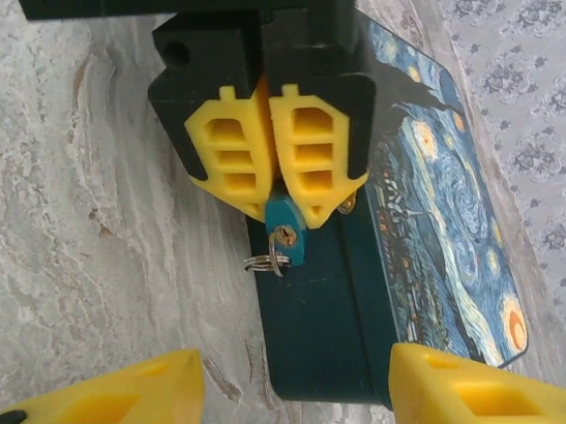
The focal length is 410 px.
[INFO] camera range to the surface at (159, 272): 16 centimetres.
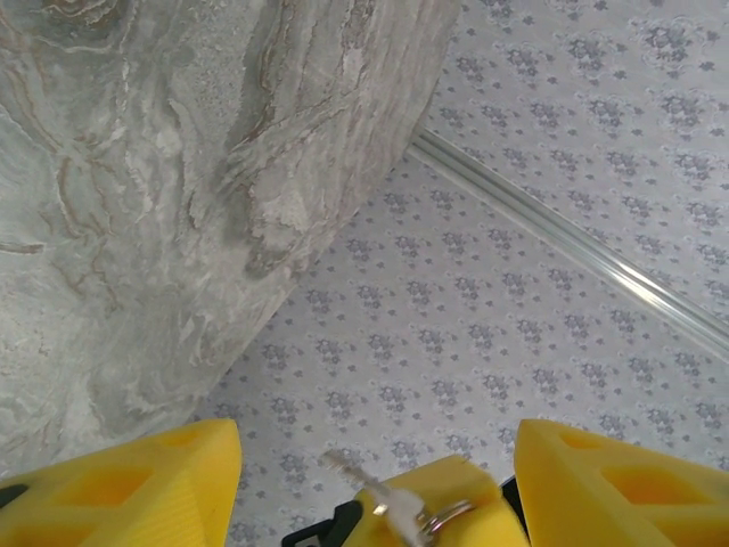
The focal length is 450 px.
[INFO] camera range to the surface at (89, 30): 18 centimetres.
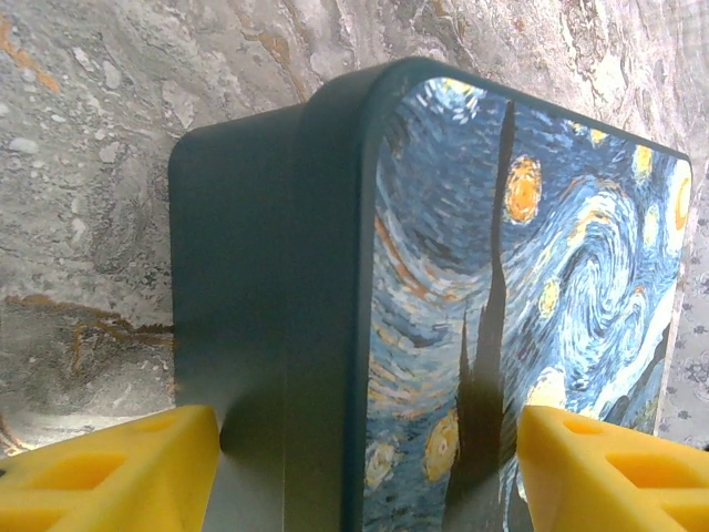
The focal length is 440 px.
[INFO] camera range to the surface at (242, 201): 8 centimetres.
